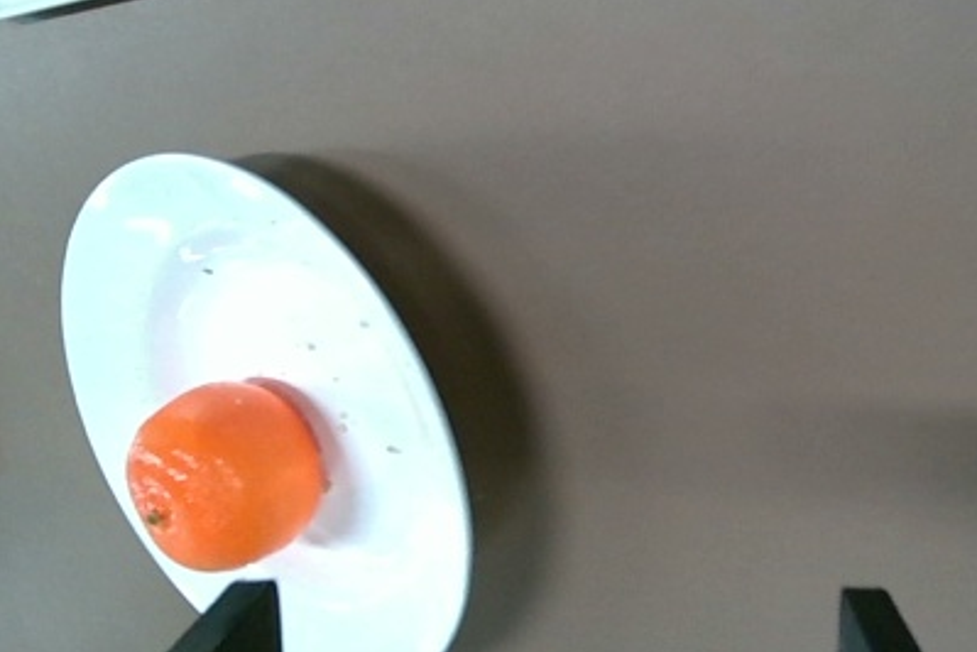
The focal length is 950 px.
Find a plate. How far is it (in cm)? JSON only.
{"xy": [202, 278], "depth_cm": 37.8}
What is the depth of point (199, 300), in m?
0.385
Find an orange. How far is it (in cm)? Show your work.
Location: (224, 469)
Edge pixels: (185, 392), (266, 555)
Size in pixels = sqrt((266 - 185)**2 + (555 - 392)**2) = 182 px
Physical size ~ 6.9 cm
Depth = focal length * physical size / size in pixels = 950 * 6.9 / 182 = 36.0 cm
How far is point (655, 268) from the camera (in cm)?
28.3
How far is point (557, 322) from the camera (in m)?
0.308
